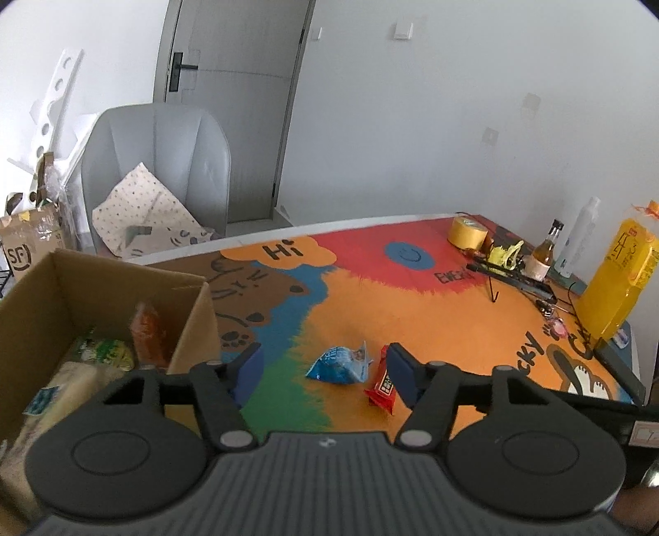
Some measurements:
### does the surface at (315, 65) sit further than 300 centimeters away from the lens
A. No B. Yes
A

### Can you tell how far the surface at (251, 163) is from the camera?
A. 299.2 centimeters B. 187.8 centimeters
B

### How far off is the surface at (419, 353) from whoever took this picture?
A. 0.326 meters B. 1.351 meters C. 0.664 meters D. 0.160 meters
A

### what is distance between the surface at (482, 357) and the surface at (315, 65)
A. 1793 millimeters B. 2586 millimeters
A

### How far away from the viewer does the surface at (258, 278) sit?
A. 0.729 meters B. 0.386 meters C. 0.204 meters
B

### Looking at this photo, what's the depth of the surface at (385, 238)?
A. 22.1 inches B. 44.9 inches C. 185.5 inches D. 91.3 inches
A

